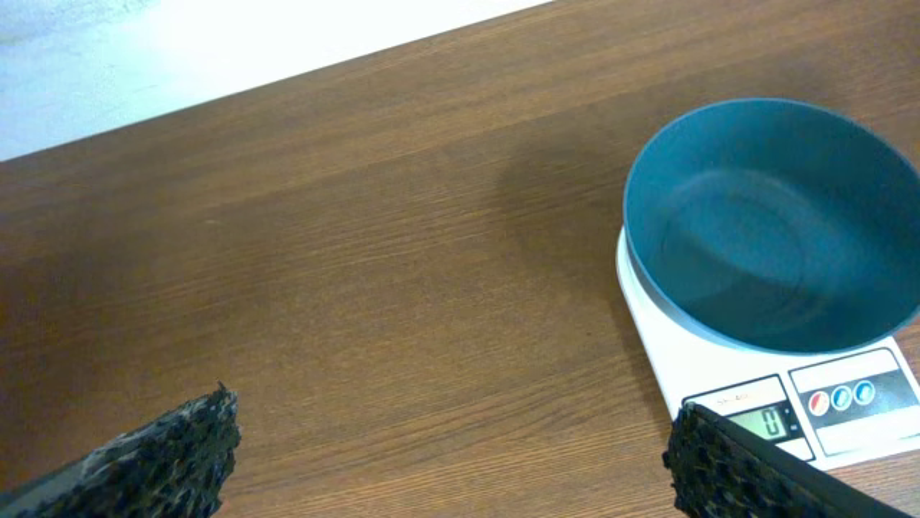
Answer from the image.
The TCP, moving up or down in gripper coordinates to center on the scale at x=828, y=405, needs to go 146 millimetres down.
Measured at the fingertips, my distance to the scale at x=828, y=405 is 324 millimetres.
